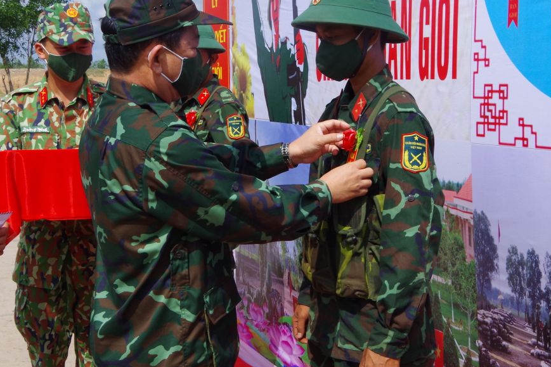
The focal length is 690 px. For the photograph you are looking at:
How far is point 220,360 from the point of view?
2.26 m

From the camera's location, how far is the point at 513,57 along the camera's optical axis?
278 centimetres

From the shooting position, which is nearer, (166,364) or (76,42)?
(166,364)

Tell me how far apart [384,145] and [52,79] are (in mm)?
2133

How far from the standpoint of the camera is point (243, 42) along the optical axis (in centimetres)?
530

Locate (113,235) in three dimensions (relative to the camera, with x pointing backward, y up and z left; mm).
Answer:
(-2162, -157, 495)

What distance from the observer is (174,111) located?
2.28 m

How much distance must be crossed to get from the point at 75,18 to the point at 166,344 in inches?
85.6

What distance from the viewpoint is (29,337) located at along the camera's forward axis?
369 centimetres

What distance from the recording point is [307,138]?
8.37ft

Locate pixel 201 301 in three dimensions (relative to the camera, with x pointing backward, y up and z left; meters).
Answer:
(-2.20, -0.37, 0.23)

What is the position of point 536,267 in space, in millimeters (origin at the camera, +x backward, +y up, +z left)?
(-2750, -332, -1037)

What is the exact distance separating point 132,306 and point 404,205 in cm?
95

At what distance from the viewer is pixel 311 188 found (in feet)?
7.27

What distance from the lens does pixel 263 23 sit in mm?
4925

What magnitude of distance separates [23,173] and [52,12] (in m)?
0.95

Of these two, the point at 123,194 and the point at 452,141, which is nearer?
the point at 123,194

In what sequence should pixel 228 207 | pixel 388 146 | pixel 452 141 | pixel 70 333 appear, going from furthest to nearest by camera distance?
pixel 70 333, pixel 452 141, pixel 388 146, pixel 228 207

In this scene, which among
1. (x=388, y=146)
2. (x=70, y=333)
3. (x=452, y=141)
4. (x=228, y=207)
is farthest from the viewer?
(x=70, y=333)

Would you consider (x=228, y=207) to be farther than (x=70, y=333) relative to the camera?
No

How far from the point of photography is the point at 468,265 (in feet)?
10.2

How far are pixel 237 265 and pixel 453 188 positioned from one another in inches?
119

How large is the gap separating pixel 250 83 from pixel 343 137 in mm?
2813
